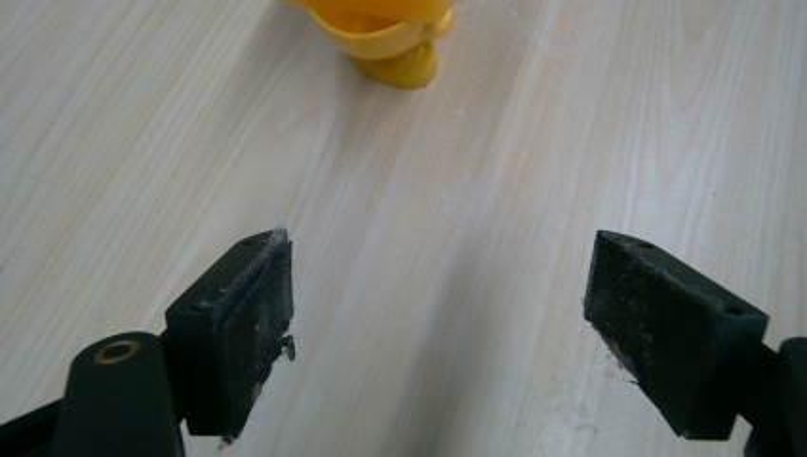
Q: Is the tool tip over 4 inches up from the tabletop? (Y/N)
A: N
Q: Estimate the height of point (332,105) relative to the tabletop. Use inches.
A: 0.0 inches
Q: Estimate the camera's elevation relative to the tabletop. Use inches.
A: 6.9 inches
